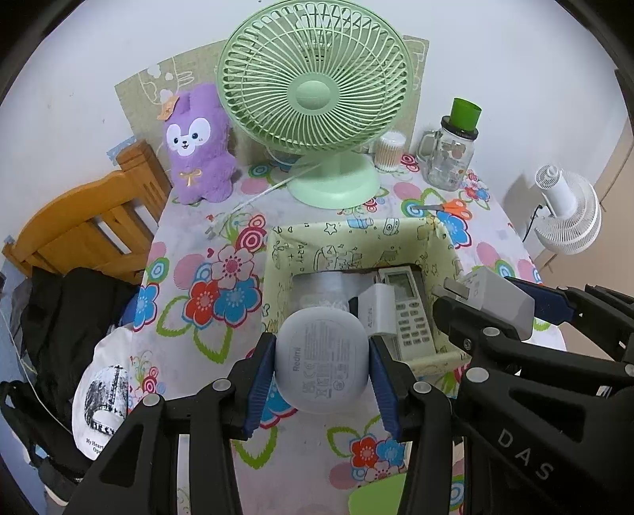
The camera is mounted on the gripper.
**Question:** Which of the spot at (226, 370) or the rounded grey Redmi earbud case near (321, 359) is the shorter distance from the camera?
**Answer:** rounded grey Redmi earbud case near (321, 359)

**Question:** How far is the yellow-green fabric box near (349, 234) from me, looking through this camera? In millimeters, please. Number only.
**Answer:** 259

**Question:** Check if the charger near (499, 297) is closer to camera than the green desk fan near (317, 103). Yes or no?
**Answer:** yes

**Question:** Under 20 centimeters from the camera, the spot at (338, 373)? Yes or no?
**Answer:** yes

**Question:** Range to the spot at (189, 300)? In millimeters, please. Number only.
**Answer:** 321

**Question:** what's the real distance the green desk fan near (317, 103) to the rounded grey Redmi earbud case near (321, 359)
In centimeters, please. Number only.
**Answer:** 23.5

